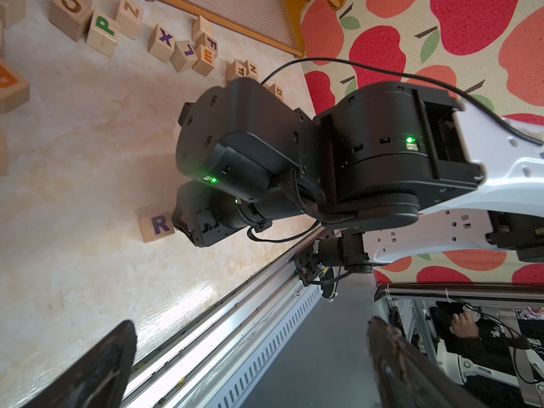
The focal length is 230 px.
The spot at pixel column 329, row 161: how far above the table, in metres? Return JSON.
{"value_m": 0.231}

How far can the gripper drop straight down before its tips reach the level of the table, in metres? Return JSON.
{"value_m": 0.224}

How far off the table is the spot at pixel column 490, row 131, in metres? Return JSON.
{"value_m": 0.315}

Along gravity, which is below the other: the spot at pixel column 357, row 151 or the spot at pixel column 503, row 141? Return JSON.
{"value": "spot at pixel column 357, row 151"}

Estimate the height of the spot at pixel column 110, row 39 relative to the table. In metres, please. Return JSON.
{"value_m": 0.025}

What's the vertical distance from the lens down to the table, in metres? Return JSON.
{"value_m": 0.301}

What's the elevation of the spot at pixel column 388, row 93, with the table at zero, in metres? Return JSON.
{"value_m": 0.274}

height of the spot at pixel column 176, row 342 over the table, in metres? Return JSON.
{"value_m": 0.000}

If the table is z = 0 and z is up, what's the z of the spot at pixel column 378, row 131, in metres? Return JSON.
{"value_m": 0.267}

